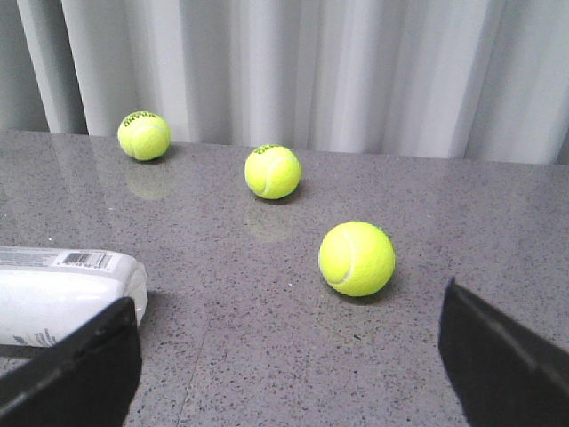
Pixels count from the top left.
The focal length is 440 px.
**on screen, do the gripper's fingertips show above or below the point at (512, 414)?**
above

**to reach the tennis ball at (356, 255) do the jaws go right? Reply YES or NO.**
YES

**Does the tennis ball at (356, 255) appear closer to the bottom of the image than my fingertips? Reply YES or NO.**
NO

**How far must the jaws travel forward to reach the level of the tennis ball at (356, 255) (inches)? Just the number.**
9.2

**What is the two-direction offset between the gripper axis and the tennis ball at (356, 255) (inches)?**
2.3 to the right, then 3.9 down

